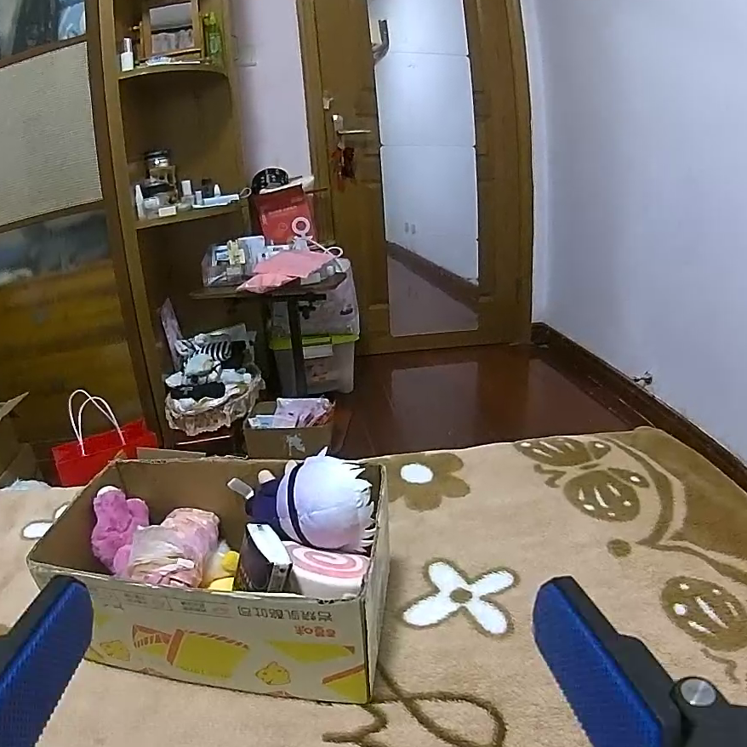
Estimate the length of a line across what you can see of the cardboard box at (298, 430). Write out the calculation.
Actual size ≈ 23.9 cm
Edge pixels: (244, 429), (332, 432)
Size in pixels = sqrt((332 - 244)^2 + (432 - 429)^2) = 88 px
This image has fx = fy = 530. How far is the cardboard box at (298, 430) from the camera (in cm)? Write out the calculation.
Distance = focal length * actual size / size in pixels = 530 * 23.9 / 88 = 143.9 cm
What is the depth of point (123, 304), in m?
1.387
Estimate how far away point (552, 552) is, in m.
0.420
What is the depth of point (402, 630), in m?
0.380
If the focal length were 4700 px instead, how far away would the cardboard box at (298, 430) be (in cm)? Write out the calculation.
Distance = focal length * actual size / size in pixels = 4700 * 23.9 / 88 = 1276.5 cm
